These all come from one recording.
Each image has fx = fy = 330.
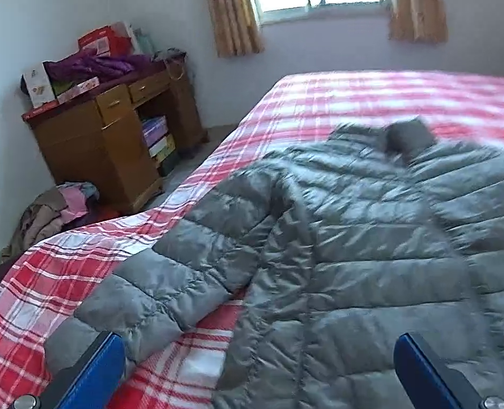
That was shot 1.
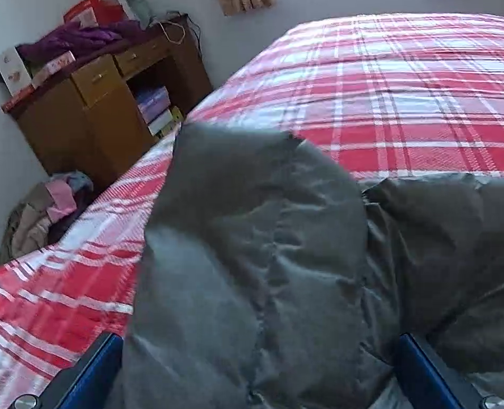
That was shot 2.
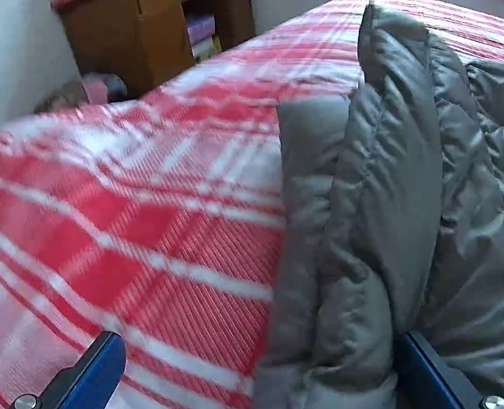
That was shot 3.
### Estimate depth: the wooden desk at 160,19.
1.294 metres

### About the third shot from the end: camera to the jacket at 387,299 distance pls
0.277 metres

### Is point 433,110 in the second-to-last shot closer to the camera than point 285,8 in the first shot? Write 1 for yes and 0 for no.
1

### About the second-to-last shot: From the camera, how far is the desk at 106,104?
1.319 metres

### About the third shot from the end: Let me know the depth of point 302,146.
0.568 metres

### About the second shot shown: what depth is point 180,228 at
0.126 metres

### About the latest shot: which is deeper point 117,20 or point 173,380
point 117,20

